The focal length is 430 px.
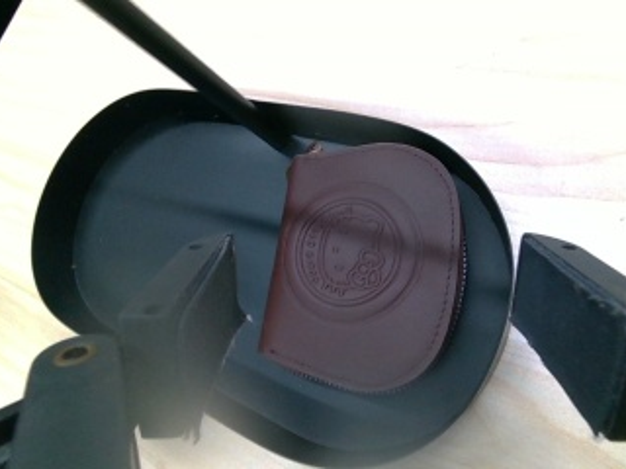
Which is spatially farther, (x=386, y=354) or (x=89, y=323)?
(x=89, y=323)

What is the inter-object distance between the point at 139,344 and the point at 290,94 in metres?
0.220

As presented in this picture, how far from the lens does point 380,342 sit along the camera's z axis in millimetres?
169

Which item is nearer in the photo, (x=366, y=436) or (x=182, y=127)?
(x=366, y=436)

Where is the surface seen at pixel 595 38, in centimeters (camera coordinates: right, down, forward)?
(13.2, -9.2, 18.9)

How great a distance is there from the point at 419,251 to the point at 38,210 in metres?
0.254

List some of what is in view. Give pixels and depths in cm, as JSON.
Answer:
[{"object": "embossed round stamp", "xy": [362, 243], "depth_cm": 18.1}, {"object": "thin post", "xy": [178, 63], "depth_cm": 17.7}]

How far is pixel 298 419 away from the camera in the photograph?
203 mm

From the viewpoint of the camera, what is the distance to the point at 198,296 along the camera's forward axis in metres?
0.077

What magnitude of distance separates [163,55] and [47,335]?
8.78 inches

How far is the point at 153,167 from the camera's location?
29.5 cm

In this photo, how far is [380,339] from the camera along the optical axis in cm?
17.0

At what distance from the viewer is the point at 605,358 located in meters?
0.069

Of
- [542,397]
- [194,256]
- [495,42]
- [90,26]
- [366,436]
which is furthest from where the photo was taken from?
[90,26]

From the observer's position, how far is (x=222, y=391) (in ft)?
0.738

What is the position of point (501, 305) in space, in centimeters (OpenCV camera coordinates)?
(8.0, 3.0, 17.6)

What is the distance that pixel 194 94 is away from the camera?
0.268 m

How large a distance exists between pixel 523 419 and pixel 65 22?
1.586 ft
